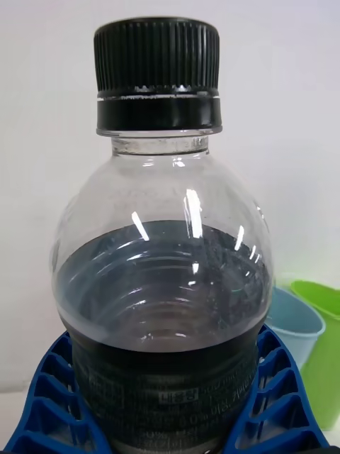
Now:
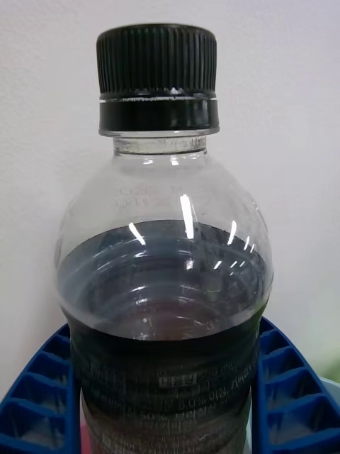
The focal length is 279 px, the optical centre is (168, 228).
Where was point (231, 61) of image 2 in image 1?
[222, 100]
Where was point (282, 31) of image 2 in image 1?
[247, 89]
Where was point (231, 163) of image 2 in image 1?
[220, 148]
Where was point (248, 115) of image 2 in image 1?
[229, 126]
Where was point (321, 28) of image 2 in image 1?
[266, 89]
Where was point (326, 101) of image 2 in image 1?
[269, 123]
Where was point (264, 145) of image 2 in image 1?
[236, 141]
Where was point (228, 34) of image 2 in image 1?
[222, 89]
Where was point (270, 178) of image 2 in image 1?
[239, 159]
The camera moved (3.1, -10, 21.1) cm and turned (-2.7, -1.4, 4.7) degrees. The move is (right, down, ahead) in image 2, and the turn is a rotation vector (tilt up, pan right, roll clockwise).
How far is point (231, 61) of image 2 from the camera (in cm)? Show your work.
Match in image 1: (222, 100)
Lens distortion: small
Without the rotation = (222, 100) rotated by (2.7, 1.4, -4.7) degrees = (219, 79)
Parallax in y = 79 - 61 = 18 px
Pixels from centre = 79 - 228 = -149 px
Depth = (focal length * move down - pixels from centre * move ahead) / parallax = (279 * (-10) - (-149) * 21.1) / 18 = (-2790 - (-3143.9)) / 18 = 353.9 / 18 = 19.7 cm
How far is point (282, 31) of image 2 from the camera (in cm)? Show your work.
Match in image 1: (247, 89)
Lens distortion: small
Without the rotation = (247, 89) rotated by (2.7, 1.4, -4.7) degrees = (244, 65)
Parallax in x = 244 - 282 = -38 px
Pixels from centre = 244 - 168 = 76 px
Depth = (focal length * move right - pixels from centre * move ahead) / parallax = (279 * 3.1 - 76 * 21.1) / (-38) = (864.9 - 1603.6) / (-38) = -738.7 / (-38) = 19.4 cm
